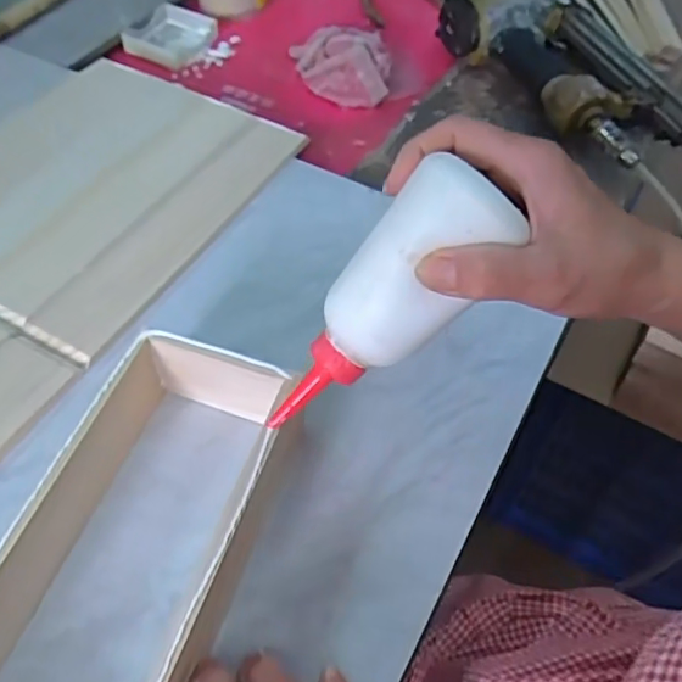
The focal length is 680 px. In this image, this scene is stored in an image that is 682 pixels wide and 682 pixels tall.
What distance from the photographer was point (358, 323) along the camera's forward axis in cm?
31.5

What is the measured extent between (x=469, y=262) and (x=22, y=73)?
54.6cm

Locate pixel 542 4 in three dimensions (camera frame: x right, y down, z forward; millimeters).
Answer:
(196, -328, 657)

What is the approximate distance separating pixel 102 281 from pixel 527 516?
793 mm

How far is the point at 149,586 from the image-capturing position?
14.23 inches

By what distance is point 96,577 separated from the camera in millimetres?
365

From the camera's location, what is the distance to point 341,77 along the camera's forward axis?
0.636m

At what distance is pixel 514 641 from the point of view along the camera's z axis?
1.325 ft

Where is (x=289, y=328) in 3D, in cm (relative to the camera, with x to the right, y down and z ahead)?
(-3.6, -0.9, 47.1)

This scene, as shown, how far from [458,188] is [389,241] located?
38 mm

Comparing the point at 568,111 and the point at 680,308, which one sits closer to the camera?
the point at 680,308

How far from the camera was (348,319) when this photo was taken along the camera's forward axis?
316 millimetres

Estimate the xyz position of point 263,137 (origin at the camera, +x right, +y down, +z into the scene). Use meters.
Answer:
(-0.066, -0.175, 0.580)

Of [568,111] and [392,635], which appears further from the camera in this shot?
[568,111]

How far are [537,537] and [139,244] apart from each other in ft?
2.625

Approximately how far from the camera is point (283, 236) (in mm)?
522

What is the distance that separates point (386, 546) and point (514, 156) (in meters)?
0.217

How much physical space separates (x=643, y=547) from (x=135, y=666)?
83.0 cm

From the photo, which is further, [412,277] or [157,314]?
[157,314]

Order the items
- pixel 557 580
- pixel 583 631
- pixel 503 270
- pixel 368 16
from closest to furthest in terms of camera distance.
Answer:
pixel 503 270, pixel 583 631, pixel 368 16, pixel 557 580

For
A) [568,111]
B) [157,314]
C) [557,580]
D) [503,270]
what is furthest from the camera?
[557,580]

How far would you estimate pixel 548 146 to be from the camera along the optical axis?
12.15 inches

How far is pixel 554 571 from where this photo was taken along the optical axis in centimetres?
103.5
